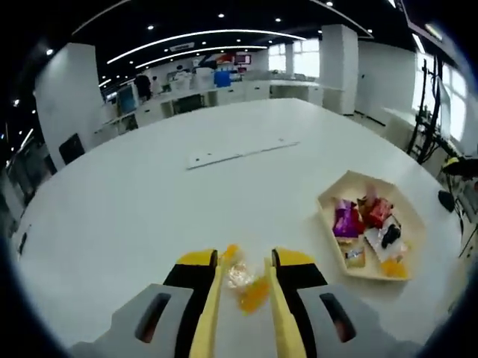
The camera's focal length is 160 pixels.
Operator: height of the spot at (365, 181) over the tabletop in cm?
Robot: 2.5 centimetres.
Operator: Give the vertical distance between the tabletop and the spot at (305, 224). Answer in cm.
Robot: 0.0 centimetres.
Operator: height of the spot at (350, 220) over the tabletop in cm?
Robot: 2.8 centimetres.
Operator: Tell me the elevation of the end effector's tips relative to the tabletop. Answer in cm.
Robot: 7.2 centimetres.
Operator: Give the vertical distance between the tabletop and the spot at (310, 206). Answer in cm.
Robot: 0.0 centimetres.
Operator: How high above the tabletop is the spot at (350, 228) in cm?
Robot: 2.4 centimetres.
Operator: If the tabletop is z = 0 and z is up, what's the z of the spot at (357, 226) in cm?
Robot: 2.4 centimetres.
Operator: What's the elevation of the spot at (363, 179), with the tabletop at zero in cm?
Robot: 2.7 centimetres.
